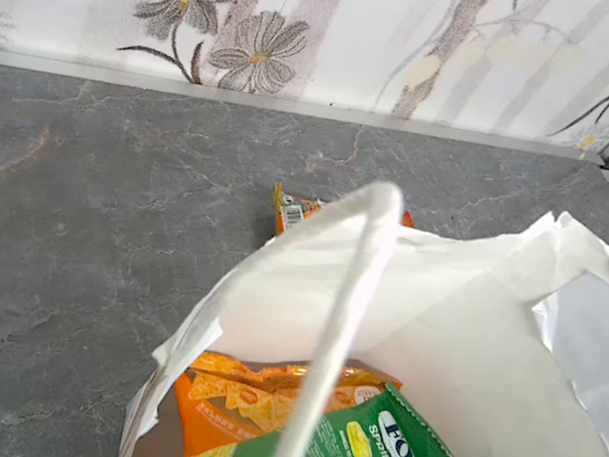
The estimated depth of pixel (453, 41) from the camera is 27.2 inches.
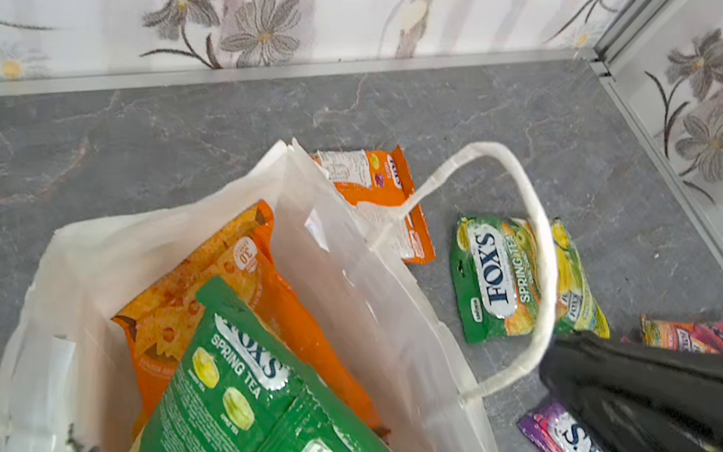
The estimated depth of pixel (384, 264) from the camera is 9.6 inches.
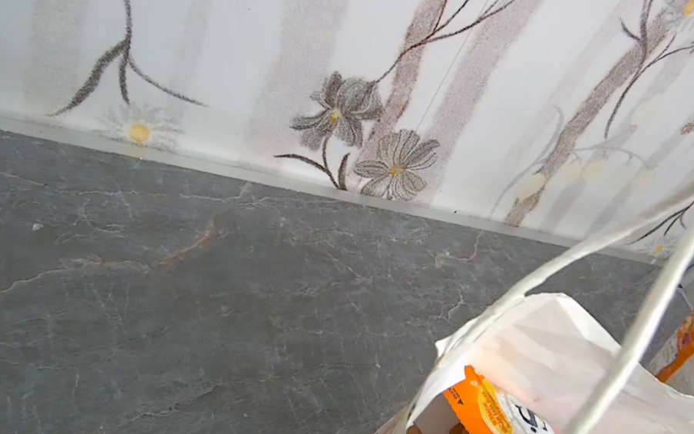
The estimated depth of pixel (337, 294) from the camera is 20.0 inches.
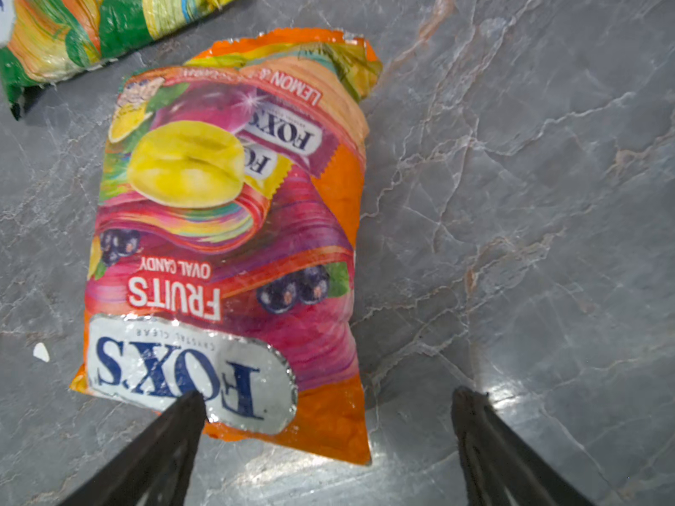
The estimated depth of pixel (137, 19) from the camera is 5.1 inches.
